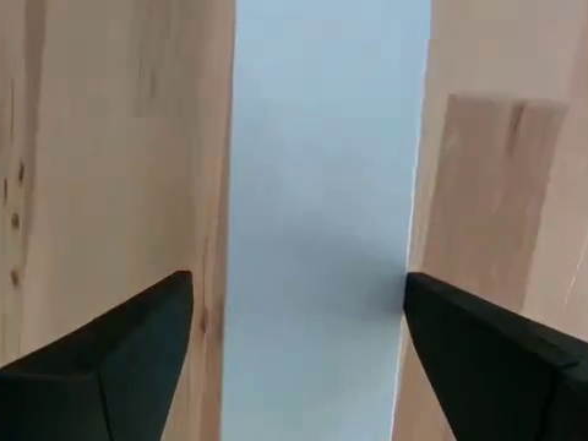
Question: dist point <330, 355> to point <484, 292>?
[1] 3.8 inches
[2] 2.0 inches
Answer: [1] 3.8 inches

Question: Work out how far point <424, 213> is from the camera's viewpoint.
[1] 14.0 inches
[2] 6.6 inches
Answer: [2] 6.6 inches

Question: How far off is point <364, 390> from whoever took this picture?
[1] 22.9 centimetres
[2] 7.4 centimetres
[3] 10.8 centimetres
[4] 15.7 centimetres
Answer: [3] 10.8 centimetres

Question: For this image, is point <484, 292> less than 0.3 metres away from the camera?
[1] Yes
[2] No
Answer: [1] Yes

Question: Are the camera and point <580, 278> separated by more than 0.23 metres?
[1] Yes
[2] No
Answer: [2] No

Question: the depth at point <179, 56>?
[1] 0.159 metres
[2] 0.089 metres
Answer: [1] 0.159 metres

